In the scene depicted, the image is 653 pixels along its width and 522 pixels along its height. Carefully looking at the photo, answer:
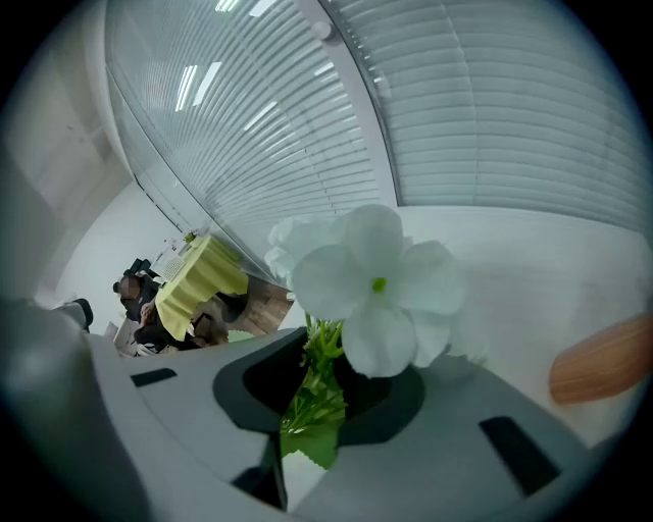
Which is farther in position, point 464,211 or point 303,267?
point 464,211

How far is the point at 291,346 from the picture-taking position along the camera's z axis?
0.081 metres

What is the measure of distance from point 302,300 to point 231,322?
1794mm

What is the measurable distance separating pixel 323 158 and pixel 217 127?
1.196ft

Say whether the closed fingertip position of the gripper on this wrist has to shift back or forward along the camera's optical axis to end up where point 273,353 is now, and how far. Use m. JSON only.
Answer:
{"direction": "back", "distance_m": 0.039}

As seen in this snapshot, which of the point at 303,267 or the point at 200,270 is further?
the point at 200,270

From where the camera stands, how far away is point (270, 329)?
1.184 meters

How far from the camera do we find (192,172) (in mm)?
578

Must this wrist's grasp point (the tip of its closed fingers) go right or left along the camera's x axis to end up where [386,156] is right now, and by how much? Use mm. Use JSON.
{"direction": "right", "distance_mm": 116}

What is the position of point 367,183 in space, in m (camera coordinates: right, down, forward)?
(0.092, -0.157, 0.304)

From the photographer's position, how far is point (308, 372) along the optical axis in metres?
0.093

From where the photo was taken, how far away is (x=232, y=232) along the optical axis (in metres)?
0.954

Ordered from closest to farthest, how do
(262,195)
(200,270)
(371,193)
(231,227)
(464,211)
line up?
(464,211) → (371,193) → (262,195) → (231,227) → (200,270)

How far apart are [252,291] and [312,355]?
1732 millimetres

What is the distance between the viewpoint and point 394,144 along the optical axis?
0.228 m

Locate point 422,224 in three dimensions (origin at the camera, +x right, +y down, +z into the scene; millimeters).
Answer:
(175, -57, 245)

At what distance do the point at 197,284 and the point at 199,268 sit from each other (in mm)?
125

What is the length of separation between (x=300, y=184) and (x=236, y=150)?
0.795ft

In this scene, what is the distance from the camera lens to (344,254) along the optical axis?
0.259ft

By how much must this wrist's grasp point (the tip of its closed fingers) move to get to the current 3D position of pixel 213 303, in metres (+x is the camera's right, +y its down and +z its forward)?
(-1.518, 0.591, 1.705)

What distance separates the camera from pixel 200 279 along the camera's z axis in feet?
3.234

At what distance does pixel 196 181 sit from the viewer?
63.3 cm

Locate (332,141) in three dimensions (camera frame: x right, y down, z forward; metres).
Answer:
(0.015, -0.231, 0.266)

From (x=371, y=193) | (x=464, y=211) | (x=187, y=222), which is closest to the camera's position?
(x=464, y=211)

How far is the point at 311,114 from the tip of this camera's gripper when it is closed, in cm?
35.2

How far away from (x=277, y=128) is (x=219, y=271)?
1.223 metres

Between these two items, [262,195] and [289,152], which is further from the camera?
[262,195]
